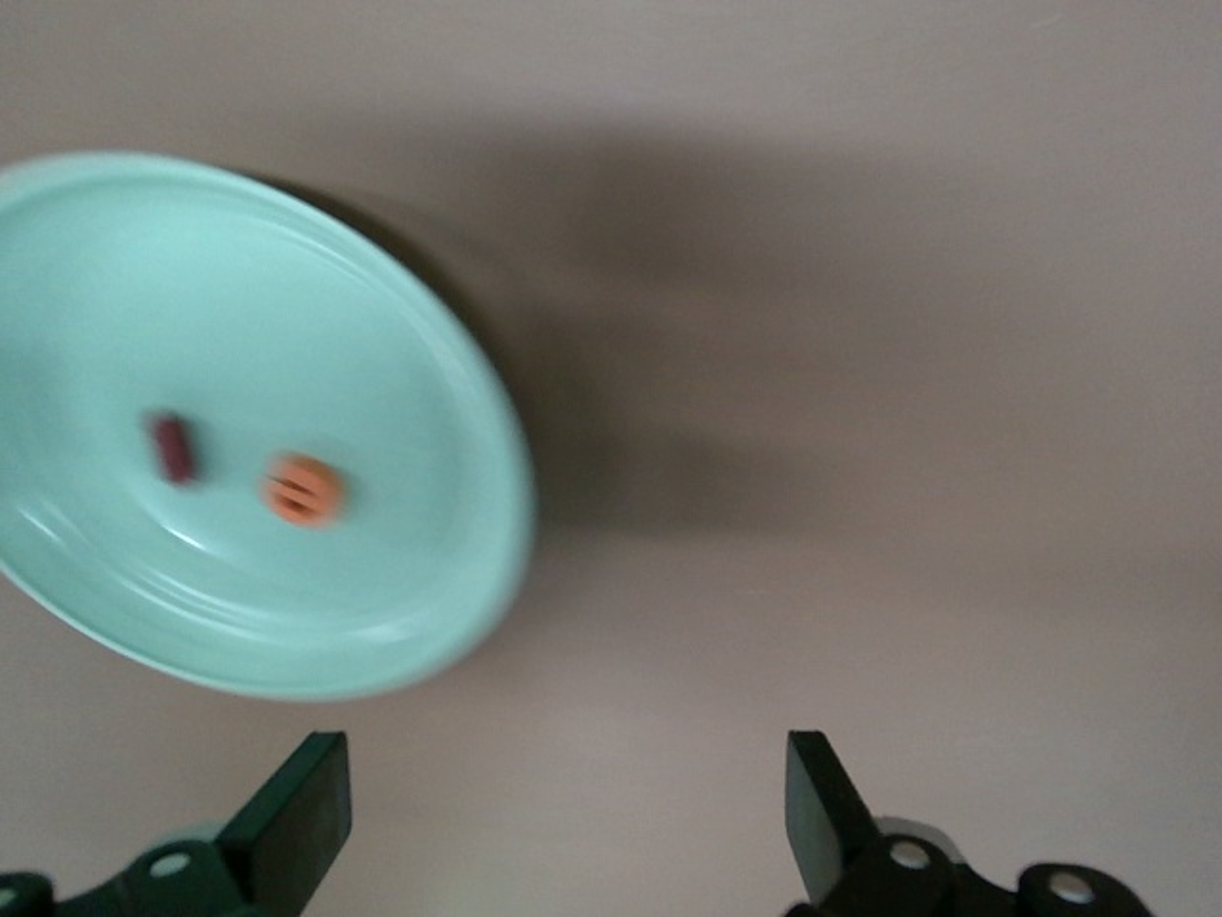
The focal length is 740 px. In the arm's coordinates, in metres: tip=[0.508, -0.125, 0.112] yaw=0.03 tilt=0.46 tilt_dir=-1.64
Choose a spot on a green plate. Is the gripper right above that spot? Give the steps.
Green plate: at (432, 631)
Spot straight below the gripper: (601, 467)
Gap right in the picture ≈ -0.065 m
Gap up in the picture ≈ -0.058 m
Picture right, in the arm's axes = (cos(yaw), sin(yaw)) = (cos(0.03), sin(0.03)) = (1.000, 0.030)
Picture up, in the arm's axes = (-sin(yaw), cos(yaw)) = (-0.030, 1.000)
Move = gap right · picture right + gap up · picture up = -0.065 · (1.000, 0.030) + (-0.058) · (-0.030, 1.000) = (-0.063, -0.060) m
Target = tip + move = (0.508, -0.125) + (-0.063, -0.060) = (0.445, -0.185) m
Distance to move = √((-0.063)² + (-0.060)²) = 0.087 m
Lined up (within 0.02 m)? 0.087 ≥ 0.02, so no
